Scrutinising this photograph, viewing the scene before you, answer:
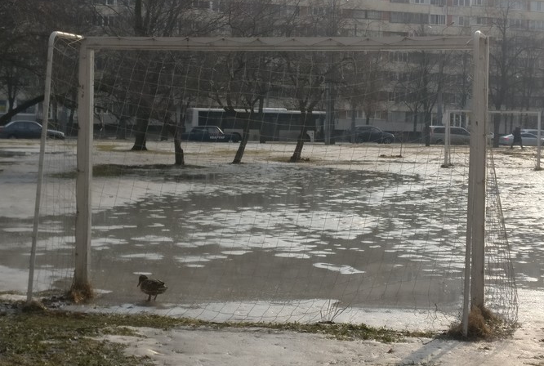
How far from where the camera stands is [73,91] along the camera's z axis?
10.1 m

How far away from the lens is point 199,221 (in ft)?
46.7

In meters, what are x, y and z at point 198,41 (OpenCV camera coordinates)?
(-0.64, -1.24, 7.23)

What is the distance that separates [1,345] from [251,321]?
2.17 meters

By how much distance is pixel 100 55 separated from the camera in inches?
529

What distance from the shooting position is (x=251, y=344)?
583 centimetres

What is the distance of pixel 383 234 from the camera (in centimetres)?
1314

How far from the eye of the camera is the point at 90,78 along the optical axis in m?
7.41

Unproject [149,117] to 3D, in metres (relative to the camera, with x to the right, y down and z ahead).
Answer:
(-2.84, -1.52, 19.12)

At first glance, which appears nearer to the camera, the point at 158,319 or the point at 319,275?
the point at 158,319

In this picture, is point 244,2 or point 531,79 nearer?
point 244,2

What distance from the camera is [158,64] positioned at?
1890cm

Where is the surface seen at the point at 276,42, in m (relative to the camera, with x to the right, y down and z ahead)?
(0.04, -1.21, 7.13)

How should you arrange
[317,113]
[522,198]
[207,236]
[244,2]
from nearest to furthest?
[207,236]
[317,113]
[522,198]
[244,2]

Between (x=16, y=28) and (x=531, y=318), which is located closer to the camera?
(x=531, y=318)

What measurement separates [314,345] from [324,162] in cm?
1993

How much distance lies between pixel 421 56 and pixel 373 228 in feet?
10.3

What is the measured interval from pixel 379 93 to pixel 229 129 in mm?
10866

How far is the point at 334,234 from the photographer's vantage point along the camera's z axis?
1296 cm

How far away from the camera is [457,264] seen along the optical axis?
10.4 m

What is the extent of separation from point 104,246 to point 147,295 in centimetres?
350

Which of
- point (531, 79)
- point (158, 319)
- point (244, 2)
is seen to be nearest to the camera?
point (158, 319)

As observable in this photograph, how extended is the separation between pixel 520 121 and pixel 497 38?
479 inches
